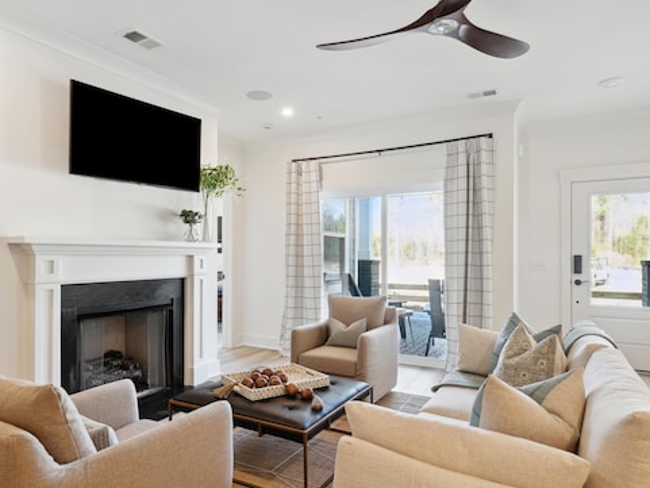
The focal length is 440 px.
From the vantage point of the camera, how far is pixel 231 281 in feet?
19.2

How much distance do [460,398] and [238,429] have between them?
1.55m

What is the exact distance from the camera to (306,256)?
5.47 metres

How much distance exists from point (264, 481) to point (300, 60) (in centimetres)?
298

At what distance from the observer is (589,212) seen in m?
5.14

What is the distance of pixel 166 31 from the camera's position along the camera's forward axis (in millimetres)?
3043

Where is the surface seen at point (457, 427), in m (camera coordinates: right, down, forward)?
(0.37, 0.52, 1.26)

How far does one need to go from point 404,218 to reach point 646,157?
256 cm

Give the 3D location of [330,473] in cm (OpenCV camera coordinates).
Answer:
(3, 131, 251)

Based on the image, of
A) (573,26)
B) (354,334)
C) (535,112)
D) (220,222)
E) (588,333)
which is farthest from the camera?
(220,222)

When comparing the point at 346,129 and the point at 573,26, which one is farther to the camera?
the point at 346,129

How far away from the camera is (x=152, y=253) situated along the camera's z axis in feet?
11.8

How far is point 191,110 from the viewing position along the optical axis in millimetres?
4209

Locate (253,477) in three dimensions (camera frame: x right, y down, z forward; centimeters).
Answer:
(-40, 131, 245)

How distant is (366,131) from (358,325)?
2.41 metres

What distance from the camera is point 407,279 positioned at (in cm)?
531

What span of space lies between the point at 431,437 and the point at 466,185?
12.3 feet

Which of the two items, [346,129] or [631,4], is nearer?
[631,4]

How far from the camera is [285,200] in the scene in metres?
5.69

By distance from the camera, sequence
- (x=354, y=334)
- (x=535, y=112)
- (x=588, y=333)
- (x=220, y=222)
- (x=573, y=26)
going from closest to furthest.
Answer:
(x=588, y=333)
(x=573, y=26)
(x=354, y=334)
(x=535, y=112)
(x=220, y=222)

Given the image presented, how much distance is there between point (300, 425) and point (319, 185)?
12.0ft

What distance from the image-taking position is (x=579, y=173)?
515 centimetres

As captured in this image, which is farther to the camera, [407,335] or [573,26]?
[407,335]
